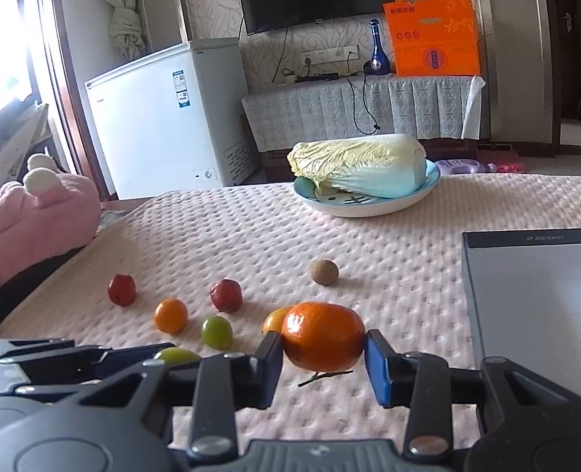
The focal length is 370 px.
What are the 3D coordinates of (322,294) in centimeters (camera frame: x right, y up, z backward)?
(2.9, -5.4, -33.5)

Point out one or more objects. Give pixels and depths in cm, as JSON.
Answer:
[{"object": "grey box", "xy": [565, 301], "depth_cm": 23.9}, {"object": "pink plush toy", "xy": [17, 222], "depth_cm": 45.4}]

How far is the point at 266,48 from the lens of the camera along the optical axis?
2.093 m

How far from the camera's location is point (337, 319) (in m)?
0.133

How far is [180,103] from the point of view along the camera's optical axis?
176.3cm

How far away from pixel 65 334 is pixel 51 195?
0.248 meters

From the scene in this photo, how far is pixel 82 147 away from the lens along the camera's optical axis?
209.8 centimetres

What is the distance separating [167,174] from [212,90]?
0.546 metres

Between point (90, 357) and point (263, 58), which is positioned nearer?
point (90, 357)

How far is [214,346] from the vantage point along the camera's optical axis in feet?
0.952

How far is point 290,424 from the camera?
216mm

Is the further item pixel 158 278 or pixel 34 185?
pixel 34 185

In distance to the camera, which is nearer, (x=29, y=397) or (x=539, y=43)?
(x=29, y=397)

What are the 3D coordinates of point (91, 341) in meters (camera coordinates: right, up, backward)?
(-0.210, -0.107, -0.335)

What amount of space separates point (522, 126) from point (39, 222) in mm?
2218

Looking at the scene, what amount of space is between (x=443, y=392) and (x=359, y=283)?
270mm

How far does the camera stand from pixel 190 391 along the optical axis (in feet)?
0.280

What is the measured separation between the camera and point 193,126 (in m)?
1.814
